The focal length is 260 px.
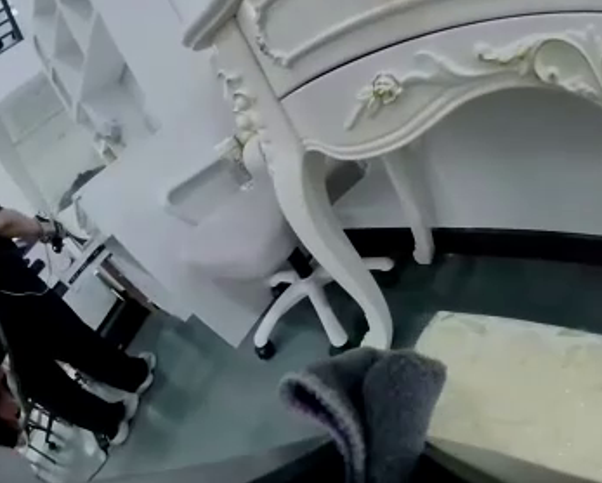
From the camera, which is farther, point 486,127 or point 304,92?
point 486,127

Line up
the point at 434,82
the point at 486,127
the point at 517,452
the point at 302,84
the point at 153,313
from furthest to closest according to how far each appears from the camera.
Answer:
1. the point at 153,313
2. the point at 486,127
3. the point at 302,84
4. the point at 434,82
5. the point at 517,452

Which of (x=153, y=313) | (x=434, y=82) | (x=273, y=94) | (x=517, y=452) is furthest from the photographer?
(x=153, y=313)

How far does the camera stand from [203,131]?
37.89 inches

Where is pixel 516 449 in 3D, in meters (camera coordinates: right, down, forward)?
(0.104, 0.101, 0.073)

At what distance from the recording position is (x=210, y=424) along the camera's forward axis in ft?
2.650

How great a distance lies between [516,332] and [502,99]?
0.606 metres

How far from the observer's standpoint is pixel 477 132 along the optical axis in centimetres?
55.2

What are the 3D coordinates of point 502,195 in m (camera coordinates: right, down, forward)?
(0.526, -0.156, 0.587)

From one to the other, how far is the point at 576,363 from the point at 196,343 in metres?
1.410

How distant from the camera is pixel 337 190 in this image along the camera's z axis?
25.58 inches

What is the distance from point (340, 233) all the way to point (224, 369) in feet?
2.648

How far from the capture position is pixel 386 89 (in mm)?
227

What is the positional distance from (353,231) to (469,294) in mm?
519

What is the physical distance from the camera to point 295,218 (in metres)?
0.451

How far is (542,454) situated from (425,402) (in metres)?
0.089

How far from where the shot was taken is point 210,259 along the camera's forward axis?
613 millimetres

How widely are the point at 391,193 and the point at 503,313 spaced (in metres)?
0.506

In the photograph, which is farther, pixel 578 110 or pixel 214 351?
pixel 214 351

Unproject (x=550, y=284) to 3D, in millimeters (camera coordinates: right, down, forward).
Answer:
(675, 79, 506)

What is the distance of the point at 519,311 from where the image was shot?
20.11 inches

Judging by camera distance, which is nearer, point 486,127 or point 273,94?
point 273,94

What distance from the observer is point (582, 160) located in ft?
1.293
